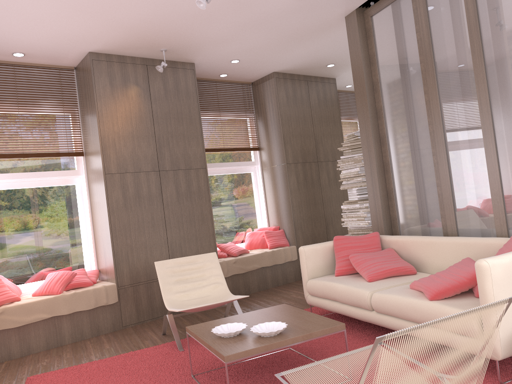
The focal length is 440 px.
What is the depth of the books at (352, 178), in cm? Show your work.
Endpoints: (340, 178), (365, 177)
Real size ≈ 34.9 cm
Apparent size = sqrt((365 - 340)^2 + (178 - 177)^2) = 25 px
Distance from the camera = focal length * real size / apparent size = 440 * 34.9 / 25 = 614.2 cm
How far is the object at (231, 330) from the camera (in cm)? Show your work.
Endpoints: (211, 331), (247, 326)
Real size ≈ 24.4 cm
Apparent size = sqrt((247 - 211)^2 + (331 - 326)^2) = 36 px
Distance from the camera = focal length * real size / apparent size = 440 * 24.4 / 36 = 298.2 cm
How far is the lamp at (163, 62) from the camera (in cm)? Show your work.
Endpoints: (166, 49), (159, 72)
Real size ≈ 28.3 cm
Apparent size = sqrt((166 - 159)^2 + (72 - 49)^2) = 24 px
Distance from the camera = focal length * real size / apparent size = 440 * 28.3 / 24 = 518.8 cm
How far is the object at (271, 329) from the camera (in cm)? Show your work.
Endpoints: (250, 330), (286, 327)
Real size ≈ 23.8 cm
Apparent size = sqrt((286 - 250)^2 + (330 - 327)^2) = 36 px
Distance from the camera = focal length * real size / apparent size = 440 * 23.8 / 36 = 290.9 cm
